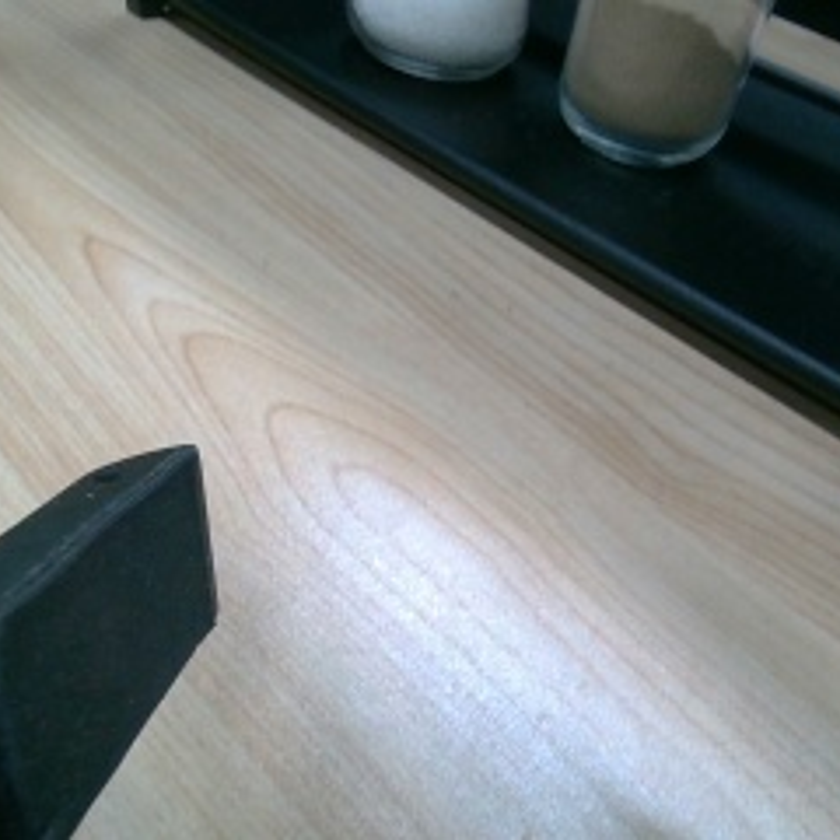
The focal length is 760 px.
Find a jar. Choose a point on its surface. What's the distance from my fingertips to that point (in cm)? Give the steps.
Where the fingertips would meet: pixel (566, 478), depth ≈ 11.2 cm
Jar: pixel (442, 40), depth ≈ 26.1 cm
Forward = object depth - fingertip depth = 26.1 - 11.2 = 14.9 cm
Right of the fingertips ≈ -3.0 cm
Down from the fingertips ≈ -14.0 cm
Total distance = √(forward² + right² + down²) = √(14.9² + (-3.0)² + (-14.0)²) = 20.7 cm
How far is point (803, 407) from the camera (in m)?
0.196
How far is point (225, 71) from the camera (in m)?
0.273
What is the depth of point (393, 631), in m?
0.130
